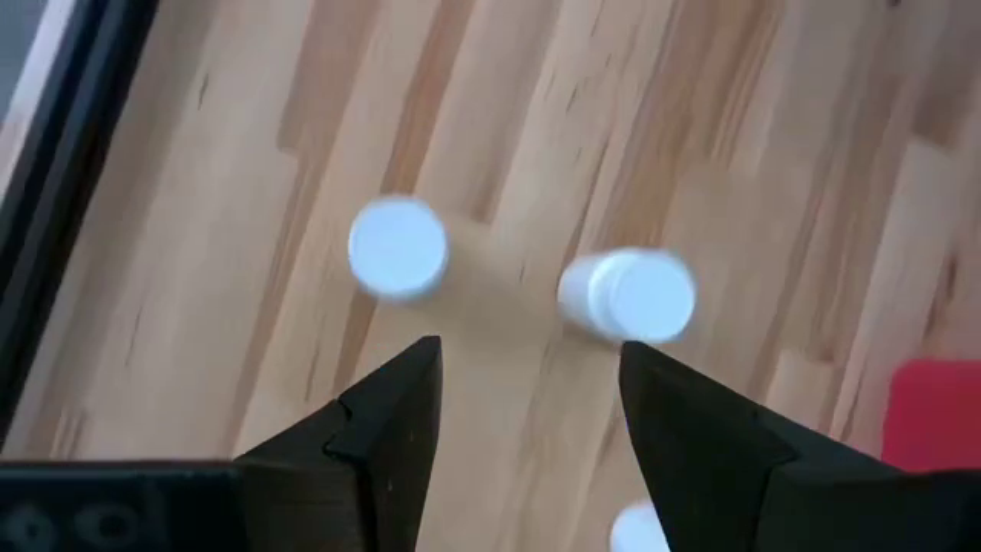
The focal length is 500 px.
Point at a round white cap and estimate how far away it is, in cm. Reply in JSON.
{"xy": [396, 243], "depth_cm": 18.1}
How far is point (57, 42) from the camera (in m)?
0.219
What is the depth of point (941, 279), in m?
0.296
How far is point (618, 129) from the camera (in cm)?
26.8
